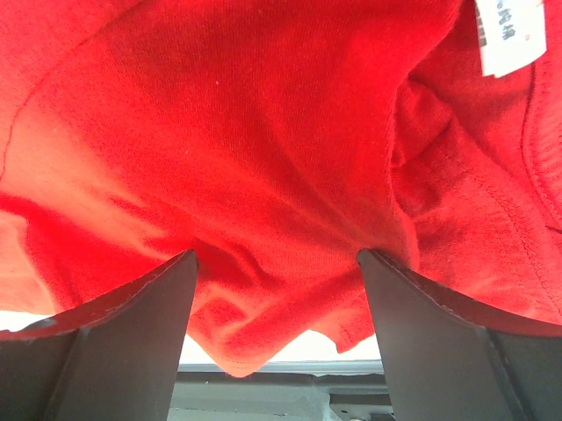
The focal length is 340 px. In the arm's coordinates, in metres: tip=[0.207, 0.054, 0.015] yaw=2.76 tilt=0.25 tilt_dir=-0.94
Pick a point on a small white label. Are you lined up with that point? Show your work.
Small white label: at (509, 35)
Where the gripper would land: (278, 255)
Offset right in the image ≈ 0.049 m
Offset up in the image ≈ 0.096 m
Image right, in the arm's axes = (cos(yaw), sin(yaw)) = (cos(2.76), sin(2.76)) = (-0.928, 0.372)
Image up, in the arm's axes = (-sin(yaw), cos(yaw)) = (-0.372, -0.928)
Move = offset right × image right + offset up × image up = 0.049 × (-0.928, 0.372) + 0.096 × (-0.372, -0.928) = (-0.081, -0.071) m
Goal = tip + move = (0.207, 0.054) + (-0.081, -0.071) = (0.126, -0.017) m
Distance to move = √((-0.081)² + (-0.071)²) = 0.108 m
Lined up (within 0.02 m)? 0.108 ≥ 0.02, so no
